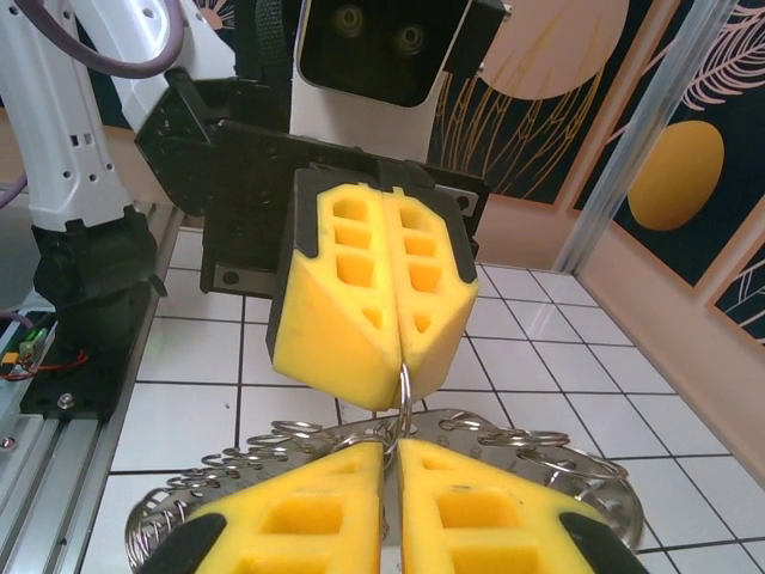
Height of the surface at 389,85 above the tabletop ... 34.9cm
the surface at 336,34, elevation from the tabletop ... 35.9cm
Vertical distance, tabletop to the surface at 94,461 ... 0.0cm
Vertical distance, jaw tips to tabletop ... 29.9cm
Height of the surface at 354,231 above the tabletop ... 32.0cm
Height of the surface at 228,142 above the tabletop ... 32.4cm
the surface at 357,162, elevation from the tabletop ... 32.4cm
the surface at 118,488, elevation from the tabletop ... 0.0cm
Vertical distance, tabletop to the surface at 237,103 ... 30.6cm
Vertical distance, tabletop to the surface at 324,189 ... 32.4cm
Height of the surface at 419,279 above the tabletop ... 31.4cm
